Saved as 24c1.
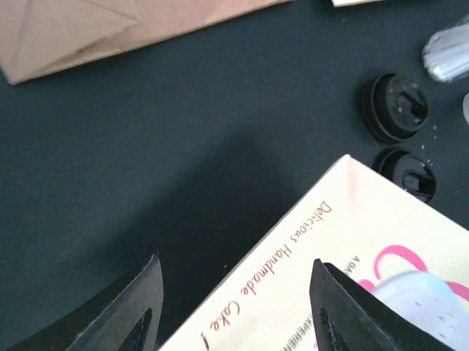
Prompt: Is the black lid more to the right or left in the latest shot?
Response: right

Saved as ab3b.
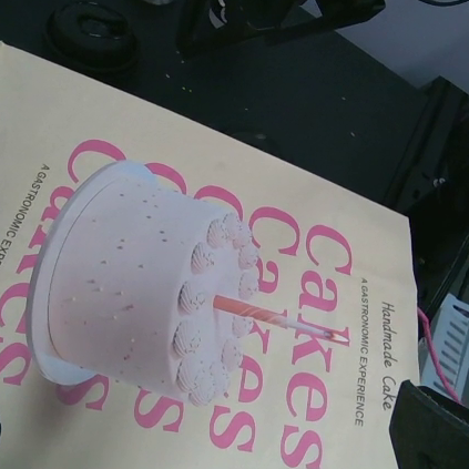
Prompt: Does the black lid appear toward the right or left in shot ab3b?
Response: left

